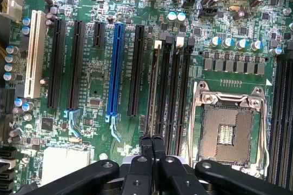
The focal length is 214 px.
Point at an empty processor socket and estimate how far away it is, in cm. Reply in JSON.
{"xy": [229, 126], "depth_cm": 21.3}
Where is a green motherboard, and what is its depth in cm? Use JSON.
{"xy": [97, 64], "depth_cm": 22.0}
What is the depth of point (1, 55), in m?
0.220
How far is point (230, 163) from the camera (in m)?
0.211
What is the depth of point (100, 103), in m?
0.219
